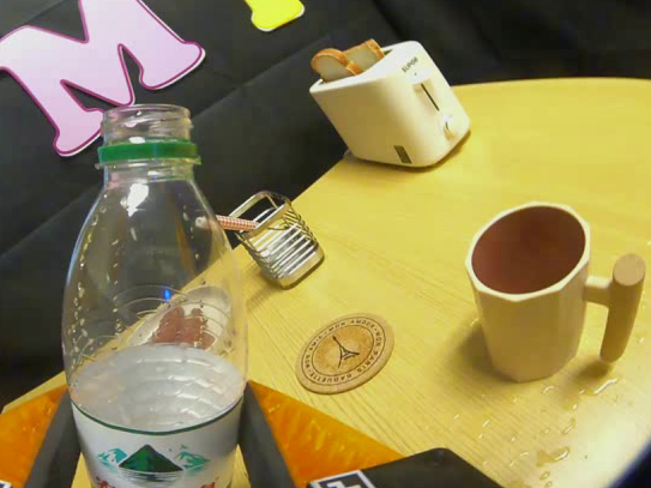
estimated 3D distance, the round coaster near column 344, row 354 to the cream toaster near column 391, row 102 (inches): 13.9
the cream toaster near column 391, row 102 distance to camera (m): 0.484
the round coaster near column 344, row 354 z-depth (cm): 33.7
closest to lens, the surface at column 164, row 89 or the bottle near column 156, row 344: bottle near column 156, row 344
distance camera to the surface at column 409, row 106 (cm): 47.9
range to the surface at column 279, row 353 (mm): 377
